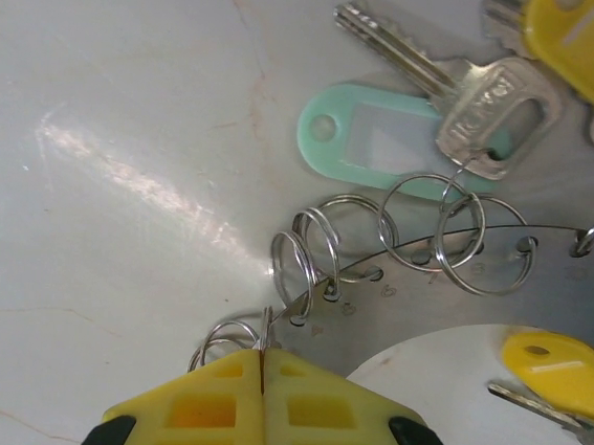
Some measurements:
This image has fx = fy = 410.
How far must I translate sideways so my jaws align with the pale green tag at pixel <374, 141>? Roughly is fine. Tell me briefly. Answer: 3 centimeters right, roughly.
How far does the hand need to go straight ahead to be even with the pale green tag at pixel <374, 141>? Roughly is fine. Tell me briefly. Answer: Roughly 3 centimeters ahead of the tips.
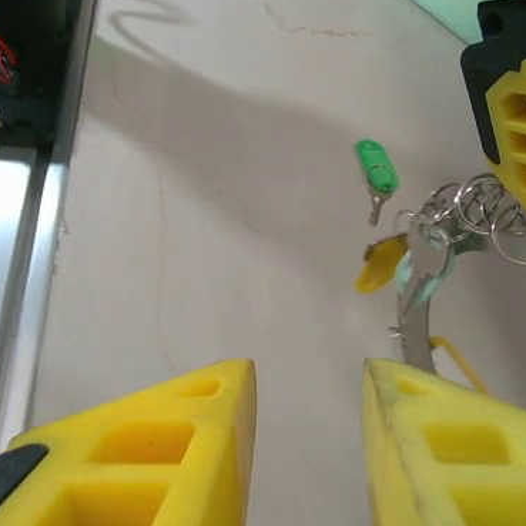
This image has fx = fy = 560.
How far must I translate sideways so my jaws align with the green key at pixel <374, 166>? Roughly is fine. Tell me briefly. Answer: 5 centimeters right, roughly.
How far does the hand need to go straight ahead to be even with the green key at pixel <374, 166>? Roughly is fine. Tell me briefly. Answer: Roughly 28 centimeters ahead of the tips.
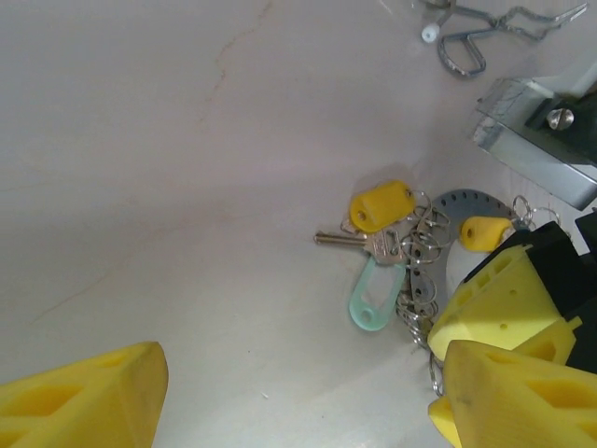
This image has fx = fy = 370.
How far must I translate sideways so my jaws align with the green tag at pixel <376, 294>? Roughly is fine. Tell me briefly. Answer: 4 centimeters right, roughly.
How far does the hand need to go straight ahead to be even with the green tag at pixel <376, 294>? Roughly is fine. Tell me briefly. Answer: Roughly 9 centimeters ahead of the tips.
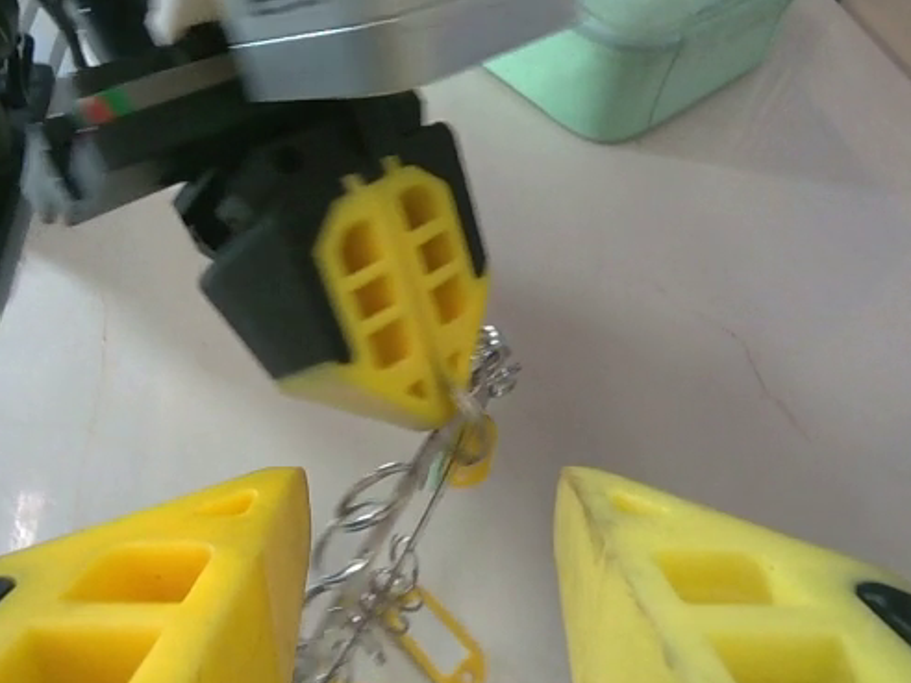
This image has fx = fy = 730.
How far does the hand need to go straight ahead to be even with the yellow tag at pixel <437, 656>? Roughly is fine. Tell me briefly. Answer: Roughly 12 centimeters ahead of the tips.
